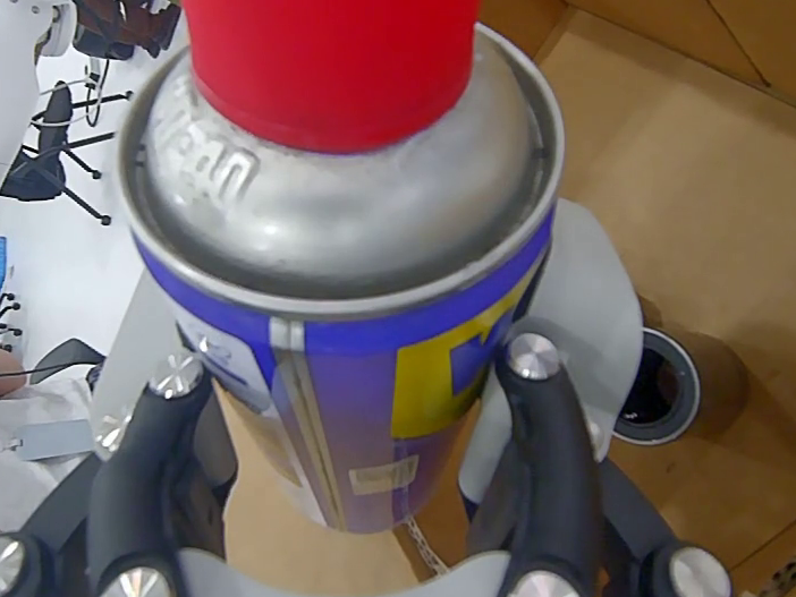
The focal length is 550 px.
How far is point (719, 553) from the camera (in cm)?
25.6
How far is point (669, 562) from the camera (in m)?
0.068
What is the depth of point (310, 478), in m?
0.111
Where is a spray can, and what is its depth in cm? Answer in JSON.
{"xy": [340, 179], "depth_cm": 6.4}
